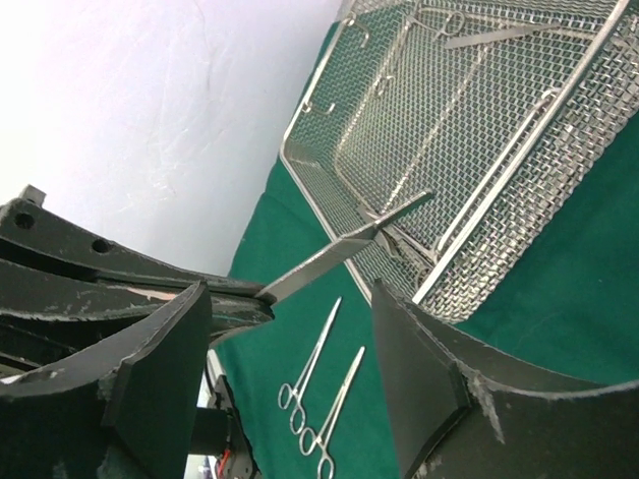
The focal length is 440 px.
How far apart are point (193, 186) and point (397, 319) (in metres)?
0.740

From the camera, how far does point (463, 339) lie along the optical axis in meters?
0.096

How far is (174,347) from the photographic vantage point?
102 millimetres

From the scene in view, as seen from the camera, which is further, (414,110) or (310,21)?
(310,21)

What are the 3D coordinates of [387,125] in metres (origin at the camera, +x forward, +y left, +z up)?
(0.497, -0.075, 0.127)

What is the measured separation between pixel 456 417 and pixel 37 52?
0.791 meters

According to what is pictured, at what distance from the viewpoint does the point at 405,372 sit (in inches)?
4.19

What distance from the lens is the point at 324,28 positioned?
796 mm

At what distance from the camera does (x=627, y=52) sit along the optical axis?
248 mm

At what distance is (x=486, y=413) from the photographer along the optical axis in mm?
63

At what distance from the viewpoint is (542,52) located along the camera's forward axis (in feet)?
1.138

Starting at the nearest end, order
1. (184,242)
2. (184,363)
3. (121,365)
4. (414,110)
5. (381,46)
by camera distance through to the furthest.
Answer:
(121,365) → (184,363) → (414,110) → (381,46) → (184,242)

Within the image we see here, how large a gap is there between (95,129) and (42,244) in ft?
2.014

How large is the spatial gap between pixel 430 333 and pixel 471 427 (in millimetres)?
31

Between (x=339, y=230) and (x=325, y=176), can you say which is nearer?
(x=339, y=230)

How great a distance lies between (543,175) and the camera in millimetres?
276

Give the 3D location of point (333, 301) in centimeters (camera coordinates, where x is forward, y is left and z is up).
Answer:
(50.0, -1.5, -7.0)

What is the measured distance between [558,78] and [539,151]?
0.341ft

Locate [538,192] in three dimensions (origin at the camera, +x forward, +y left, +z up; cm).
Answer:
(28.3, -13.7, 2.9)

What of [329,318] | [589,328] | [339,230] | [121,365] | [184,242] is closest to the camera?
[121,365]

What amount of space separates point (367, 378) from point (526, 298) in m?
0.174

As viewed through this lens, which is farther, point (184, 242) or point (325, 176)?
point (184, 242)

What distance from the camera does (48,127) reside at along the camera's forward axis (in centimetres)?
67.9
